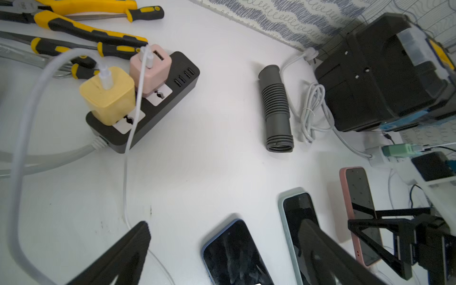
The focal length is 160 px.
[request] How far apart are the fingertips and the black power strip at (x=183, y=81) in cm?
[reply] ~19.2 cm
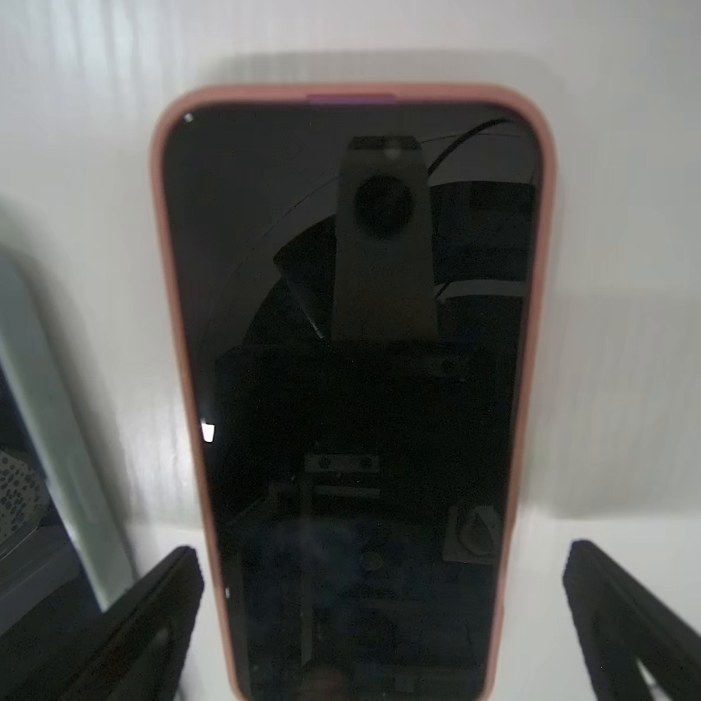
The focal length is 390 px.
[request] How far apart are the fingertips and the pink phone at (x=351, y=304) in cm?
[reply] ~6.0 cm
